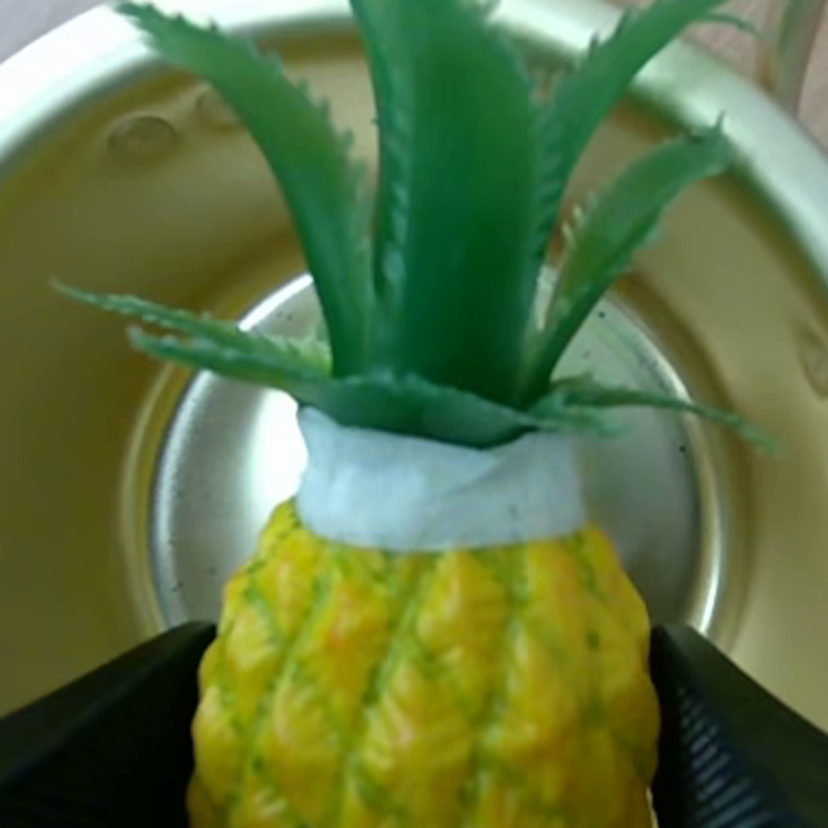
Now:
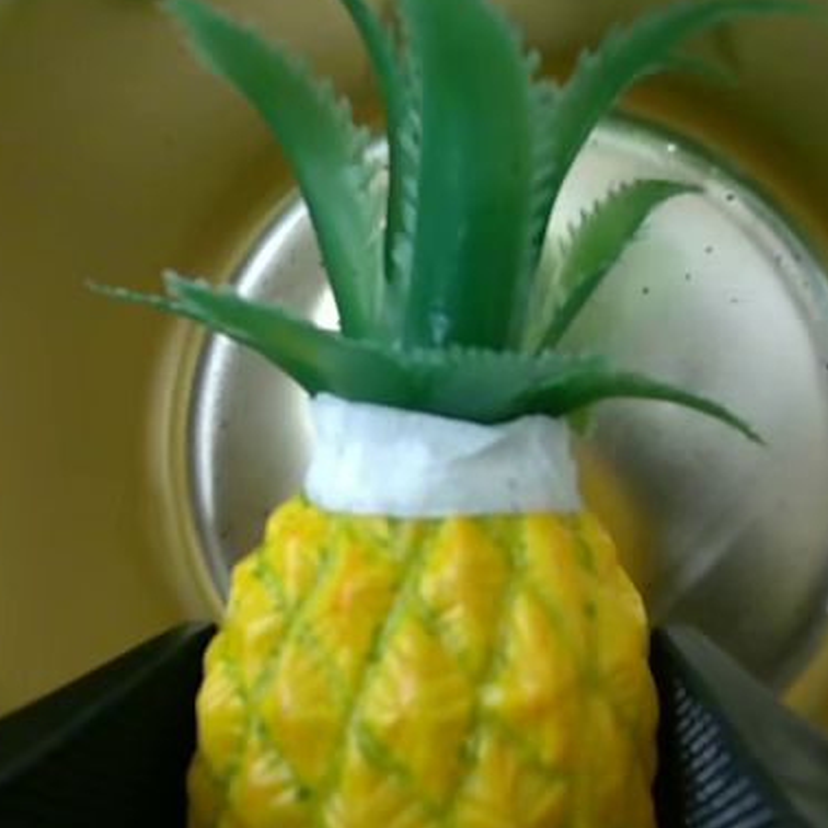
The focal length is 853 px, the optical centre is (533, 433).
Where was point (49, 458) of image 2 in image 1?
[35, 519]
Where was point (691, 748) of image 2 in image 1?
on the gripper
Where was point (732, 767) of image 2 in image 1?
on the gripper
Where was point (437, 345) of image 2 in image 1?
moved
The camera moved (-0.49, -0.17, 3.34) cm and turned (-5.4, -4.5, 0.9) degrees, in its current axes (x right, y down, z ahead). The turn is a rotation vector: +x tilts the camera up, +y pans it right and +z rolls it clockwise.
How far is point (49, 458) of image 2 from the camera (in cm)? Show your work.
In image 1: (35, 519)
Lens distortion: small
Without the rotation = (35, 519) rotated by (5.4, 4.5, -0.9) degrees = (124, 443)
Parallax in x = 124 - 49 = 75 px
Pixels from centre = 124 - 533 = -409 px
Depth = (focal length * move right - pixels from centre * move ahead) / parallax = (853 * (-0.49) - (-409) * 3.34) / 75 = (-417.97 - (-1366.06)) / 75 = 948.09 / 75 = 12.6 cm
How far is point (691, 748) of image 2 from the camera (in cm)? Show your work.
In image 1: it moves with the camera, so can't triangulate
Depth by eye ~ 9.4 cm
